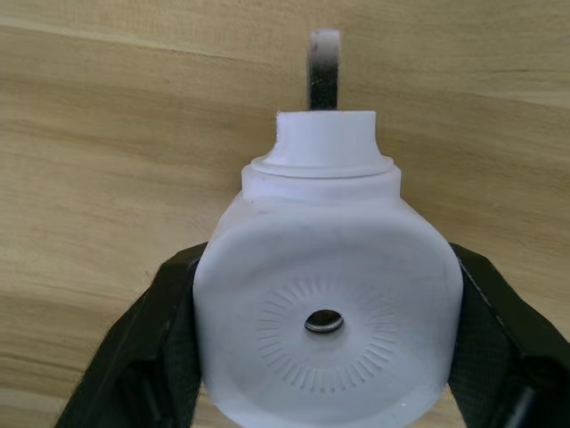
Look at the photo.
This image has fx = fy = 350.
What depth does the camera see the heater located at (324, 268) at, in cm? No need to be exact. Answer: 7 cm
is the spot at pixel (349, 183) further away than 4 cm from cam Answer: Yes
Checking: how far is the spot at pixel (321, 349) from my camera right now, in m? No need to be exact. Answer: 0.08 m
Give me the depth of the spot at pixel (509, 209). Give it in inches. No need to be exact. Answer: 4 in
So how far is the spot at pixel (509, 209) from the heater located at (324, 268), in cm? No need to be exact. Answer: 8 cm
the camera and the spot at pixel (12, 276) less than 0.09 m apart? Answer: No
